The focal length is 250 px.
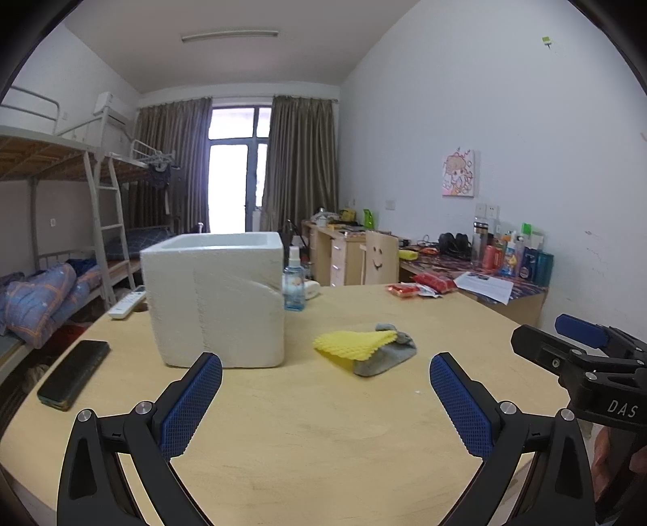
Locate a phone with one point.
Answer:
[75,374]

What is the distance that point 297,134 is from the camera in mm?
3292

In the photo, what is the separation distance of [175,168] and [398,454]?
3688 mm

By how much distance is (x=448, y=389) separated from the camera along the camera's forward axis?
8.6cm

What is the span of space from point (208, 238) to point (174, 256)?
0.156 metres

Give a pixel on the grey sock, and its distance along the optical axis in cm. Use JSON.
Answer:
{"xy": [387, 353], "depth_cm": 34.9}

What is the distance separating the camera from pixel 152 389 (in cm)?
23.5

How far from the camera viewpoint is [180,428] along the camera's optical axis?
64mm

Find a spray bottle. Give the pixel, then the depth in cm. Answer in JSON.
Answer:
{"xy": [294, 283], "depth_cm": 49.4}

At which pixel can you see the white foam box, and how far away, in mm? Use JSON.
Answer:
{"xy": [216, 300], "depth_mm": 270}

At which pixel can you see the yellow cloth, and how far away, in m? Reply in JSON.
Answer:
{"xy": [351, 345], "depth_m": 0.315}

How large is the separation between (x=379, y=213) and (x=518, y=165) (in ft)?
5.273

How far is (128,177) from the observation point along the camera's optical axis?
220.8cm

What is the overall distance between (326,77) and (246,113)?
1.390m

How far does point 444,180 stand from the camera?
4.724 ft

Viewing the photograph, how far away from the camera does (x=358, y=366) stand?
0.311 metres

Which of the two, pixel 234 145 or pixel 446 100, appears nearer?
pixel 446 100

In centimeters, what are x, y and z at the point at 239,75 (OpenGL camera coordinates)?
(-130.6, 315.2, -266.6)

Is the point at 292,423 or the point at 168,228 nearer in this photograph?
the point at 292,423

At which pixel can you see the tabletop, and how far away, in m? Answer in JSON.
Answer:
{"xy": [307, 437], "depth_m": 0.207}

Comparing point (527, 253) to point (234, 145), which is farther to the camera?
point (234, 145)

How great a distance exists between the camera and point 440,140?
139.6cm

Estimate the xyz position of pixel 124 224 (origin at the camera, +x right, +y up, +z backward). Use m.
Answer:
(-3.087, 0.881, -2.847)
